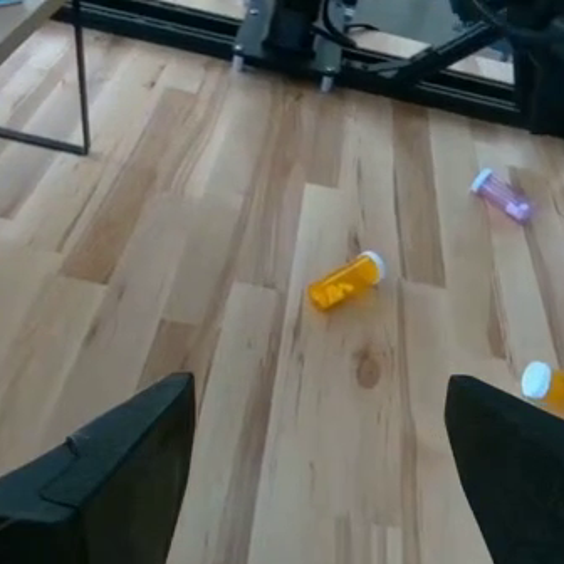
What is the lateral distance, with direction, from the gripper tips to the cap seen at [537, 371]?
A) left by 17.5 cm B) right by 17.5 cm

B) right by 17.5 cm

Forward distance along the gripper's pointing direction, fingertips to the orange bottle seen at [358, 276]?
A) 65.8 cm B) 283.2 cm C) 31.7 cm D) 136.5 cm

C) 31.7 cm

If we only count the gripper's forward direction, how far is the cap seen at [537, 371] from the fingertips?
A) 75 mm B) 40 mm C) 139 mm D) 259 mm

D) 259 mm

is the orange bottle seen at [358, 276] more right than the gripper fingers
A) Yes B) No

A) Yes

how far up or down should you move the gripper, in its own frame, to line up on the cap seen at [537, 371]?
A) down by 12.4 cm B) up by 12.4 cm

A) down by 12.4 cm

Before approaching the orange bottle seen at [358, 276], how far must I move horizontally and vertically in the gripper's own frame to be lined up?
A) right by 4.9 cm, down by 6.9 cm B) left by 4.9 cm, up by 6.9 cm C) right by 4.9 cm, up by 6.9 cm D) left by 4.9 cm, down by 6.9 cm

A) right by 4.9 cm, down by 6.9 cm

